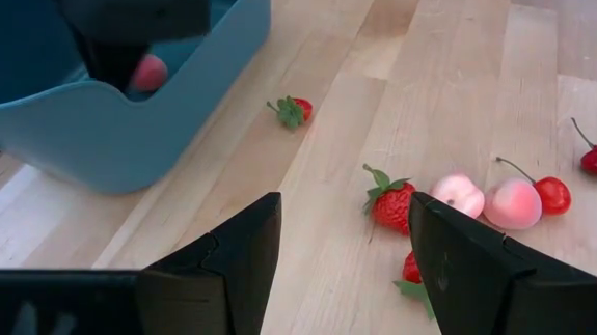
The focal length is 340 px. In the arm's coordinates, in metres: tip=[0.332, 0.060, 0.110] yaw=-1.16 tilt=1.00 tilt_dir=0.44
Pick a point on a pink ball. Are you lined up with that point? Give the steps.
Pink ball: pixel (513, 204)
Going straight down, the gripper lands at: (339, 301)
Gap right in the picture ≈ 0.107 m
Gap up in the picture ≈ 0.047 m
Picture right, in the arm's axes = (cos(yaw), sin(yaw)) = (cos(-1.16), sin(-1.16)) = (0.399, -0.917)
Picture up, in the arm's axes = (-sin(yaw), cos(yaw)) = (0.917, 0.399)
Move = gap right · picture right + gap up · picture up = 0.107 · (0.399, -0.917) + 0.047 · (0.917, 0.399) = (0.086, -0.079) m
New position = tip + move = (0.332, 0.060) + (0.086, -0.079) = (0.418, -0.019) m
Length of the move = √(0.086² + (-0.079)²) = 0.117 m
Lined up (within 0.02 m)? 0.117 ≥ 0.02, so no
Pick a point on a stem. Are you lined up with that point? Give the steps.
Stem: pixel (499, 159)
Going straight down, the gripper lands at: (339, 301)
Gap right in the picture ≈ 0.125 m
Gap up in the picture ≈ 0.098 m
Picture right, in the arm's axes = (cos(yaw), sin(yaw)) = (cos(-1.16), sin(-1.16)) = (0.399, -0.917)
Picture up, in the arm's axes = (-sin(yaw), cos(yaw)) = (0.917, 0.399)
Move = gap right · picture right + gap up · picture up = 0.125 · (0.399, -0.917) + 0.098 · (0.917, 0.399) = (0.140, -0.076) m
New position = tip + move = (0.332, 0.060) + (0.140, -0.076) = (0.472, -0.016) m
Length of the move = √(0.140² + (-0.076)²) = 0.159 m
Lined up (within 0.02 m)? 0.159 ≥ 0.02, so no
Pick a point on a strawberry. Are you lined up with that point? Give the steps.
Strawberry: pixel (294, 112)
Going straight down, the gripper lands at: (339, 301)
Gap right in the picture ≈ -0.032 m
Gap up in the picture ≈ 0.143 m
Picture right, in the arm's axes = (cos(yaw), sin(yaw)) = (cos(-1.16), sin(-1.16)) = (0.399, -0.917)
Picture up, in the arm's axes = (-sin(yaw), cos(yaw)) = (0.917, 0.399)
Move = gap right · picture right + gap up · picture up = -0.032 · (0.399, -0.917) + 0.143 · (0.917, 0.399) = (0.118, 0.086) m
New position = tip + move = (0.332, 0.060) + (0.118, 0.086) = (0.450, 0.146) m
Length of the move = √(0.118² + 0.086²) = 0.146 m
Lined up (within 0.02 m)? 0.146 ≥ 0.02, so no
